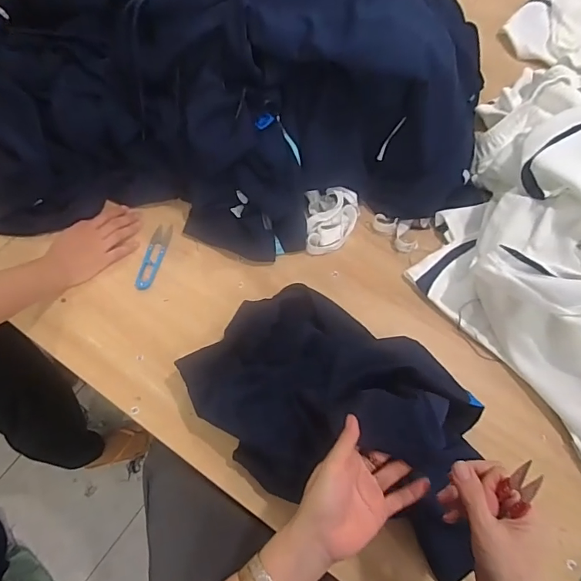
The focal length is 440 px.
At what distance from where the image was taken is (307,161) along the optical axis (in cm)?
67.6

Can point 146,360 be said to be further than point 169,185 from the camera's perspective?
No

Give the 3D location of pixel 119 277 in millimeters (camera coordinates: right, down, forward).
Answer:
(-261, -19, 656)

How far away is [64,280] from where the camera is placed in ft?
1.998

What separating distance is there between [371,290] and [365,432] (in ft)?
0.959

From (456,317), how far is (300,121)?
0.358 meters

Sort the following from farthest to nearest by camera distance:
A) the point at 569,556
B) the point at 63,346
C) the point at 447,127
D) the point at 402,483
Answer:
the point at 447,127, the point at 63,346, the point at 569,556, the point at 402,483

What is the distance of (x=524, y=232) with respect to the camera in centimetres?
59.4

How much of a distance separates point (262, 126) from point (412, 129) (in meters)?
0.215

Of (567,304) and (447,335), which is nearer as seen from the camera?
(567,304)

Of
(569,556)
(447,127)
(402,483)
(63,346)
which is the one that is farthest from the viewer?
(447,127)

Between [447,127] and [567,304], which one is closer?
[567,304]

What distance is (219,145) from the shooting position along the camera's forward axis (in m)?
0.630

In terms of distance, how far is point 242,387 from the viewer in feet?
1.776

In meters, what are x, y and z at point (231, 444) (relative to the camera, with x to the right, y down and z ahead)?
(-0.078, 0.204, 0.556)

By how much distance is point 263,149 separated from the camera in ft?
2.151

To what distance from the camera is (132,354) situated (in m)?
0.604

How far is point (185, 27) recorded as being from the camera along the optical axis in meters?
0.611

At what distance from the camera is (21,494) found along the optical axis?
1135mm

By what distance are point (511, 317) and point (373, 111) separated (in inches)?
13.26

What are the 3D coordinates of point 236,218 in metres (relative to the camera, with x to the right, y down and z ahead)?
(-0.085, -0.108, 0.687)

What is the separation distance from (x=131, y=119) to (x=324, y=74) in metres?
0.296

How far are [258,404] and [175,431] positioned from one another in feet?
0.423
